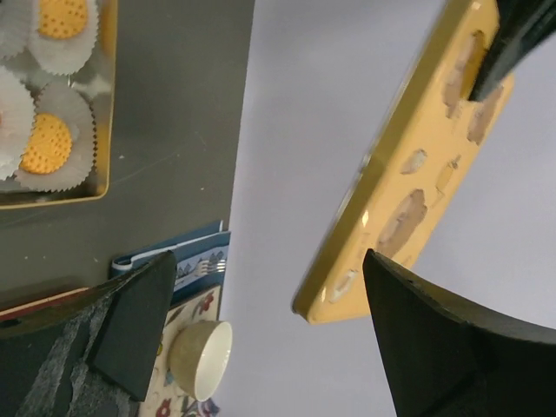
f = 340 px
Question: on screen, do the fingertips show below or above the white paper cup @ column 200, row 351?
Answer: above

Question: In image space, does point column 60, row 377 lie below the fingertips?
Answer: yes

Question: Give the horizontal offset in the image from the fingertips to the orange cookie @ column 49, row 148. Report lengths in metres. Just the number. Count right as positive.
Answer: -0.181

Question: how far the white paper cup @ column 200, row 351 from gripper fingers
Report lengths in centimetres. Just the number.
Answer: 38.1

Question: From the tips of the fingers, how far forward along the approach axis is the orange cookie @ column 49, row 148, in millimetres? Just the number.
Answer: 134

